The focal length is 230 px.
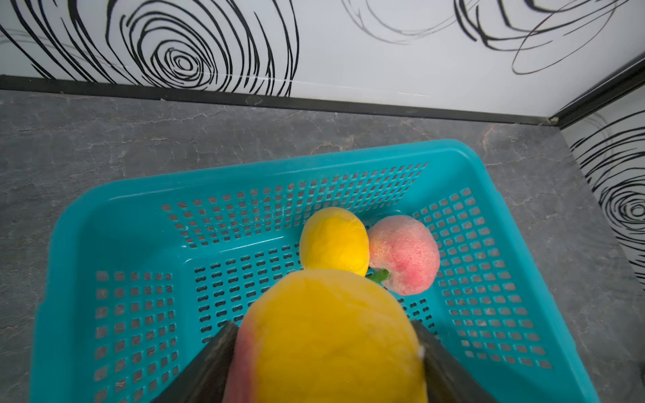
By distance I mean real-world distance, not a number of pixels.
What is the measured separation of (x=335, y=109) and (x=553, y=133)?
47.3 cm

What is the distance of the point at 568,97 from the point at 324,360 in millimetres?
714

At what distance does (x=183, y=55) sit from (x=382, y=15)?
0.259 metres

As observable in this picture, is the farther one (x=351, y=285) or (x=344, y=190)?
(x=344, y=190)

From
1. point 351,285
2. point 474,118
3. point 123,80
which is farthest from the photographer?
point 474,118

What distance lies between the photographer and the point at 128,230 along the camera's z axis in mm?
166

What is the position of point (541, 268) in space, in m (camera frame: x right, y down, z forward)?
(0.344, 0.093, 0.350)

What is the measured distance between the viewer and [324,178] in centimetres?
20.3

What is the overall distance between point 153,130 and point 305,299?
11.87 inches

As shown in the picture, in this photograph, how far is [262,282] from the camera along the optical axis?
0.819ft

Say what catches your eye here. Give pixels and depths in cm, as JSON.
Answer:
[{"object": "yellow peach", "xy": [332, 334], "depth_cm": 6.7}, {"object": "basket", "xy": [245, 169], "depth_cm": 17.3}]

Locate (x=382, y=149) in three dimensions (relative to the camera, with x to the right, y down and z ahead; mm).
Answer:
(59, -48, 213)

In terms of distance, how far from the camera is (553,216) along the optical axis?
1.292 feet

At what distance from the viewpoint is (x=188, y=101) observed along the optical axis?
303mm

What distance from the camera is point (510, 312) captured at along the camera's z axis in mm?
220

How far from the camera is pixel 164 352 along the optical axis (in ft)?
0.605

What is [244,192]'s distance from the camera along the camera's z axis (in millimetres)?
183

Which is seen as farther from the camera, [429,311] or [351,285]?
[429,311]
